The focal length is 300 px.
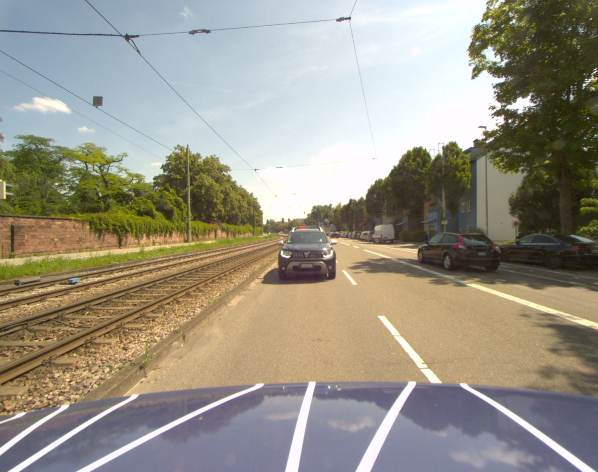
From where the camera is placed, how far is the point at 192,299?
25.2 ft

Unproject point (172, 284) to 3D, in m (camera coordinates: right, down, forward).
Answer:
(-4.11, 1.61, 9.94)

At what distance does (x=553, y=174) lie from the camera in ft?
55.0

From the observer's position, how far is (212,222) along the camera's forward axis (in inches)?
2026

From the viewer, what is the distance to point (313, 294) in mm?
7553

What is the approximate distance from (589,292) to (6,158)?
4007 cm

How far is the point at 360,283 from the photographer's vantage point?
28.8 feet

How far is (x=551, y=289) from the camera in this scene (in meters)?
7.53

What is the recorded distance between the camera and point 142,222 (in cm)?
2557

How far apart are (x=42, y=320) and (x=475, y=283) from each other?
34.1ft

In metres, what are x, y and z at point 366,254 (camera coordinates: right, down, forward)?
(4.56, 1.22, 19.35)

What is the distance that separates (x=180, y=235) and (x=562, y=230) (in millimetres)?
33412

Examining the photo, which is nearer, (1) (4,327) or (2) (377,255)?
(1) (4,327)

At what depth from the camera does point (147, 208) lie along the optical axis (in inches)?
1092

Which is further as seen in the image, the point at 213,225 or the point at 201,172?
the point at 201,172

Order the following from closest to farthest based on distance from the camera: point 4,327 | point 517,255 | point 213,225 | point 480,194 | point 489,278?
point 4,327 < point 517,255 < point 489,278 < point 480,194 < point 213,225

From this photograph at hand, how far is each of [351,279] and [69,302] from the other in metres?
7.63

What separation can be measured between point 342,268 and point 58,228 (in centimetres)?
1639

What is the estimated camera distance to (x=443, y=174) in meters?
30.3

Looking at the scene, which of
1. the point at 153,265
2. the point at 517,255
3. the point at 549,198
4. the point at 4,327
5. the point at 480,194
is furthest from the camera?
the point at 480,194

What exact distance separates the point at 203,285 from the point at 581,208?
74.9 ft

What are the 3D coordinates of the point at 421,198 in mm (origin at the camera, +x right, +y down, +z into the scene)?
(16777, -5096, 39404)

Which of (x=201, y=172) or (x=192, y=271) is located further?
(x=201, y=172)
